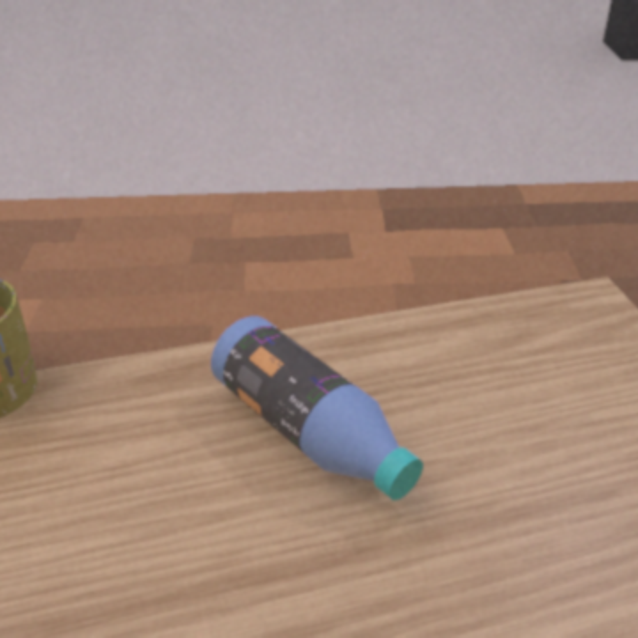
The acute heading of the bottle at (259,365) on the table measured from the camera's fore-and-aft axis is 40°.
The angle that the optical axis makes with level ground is 38°.
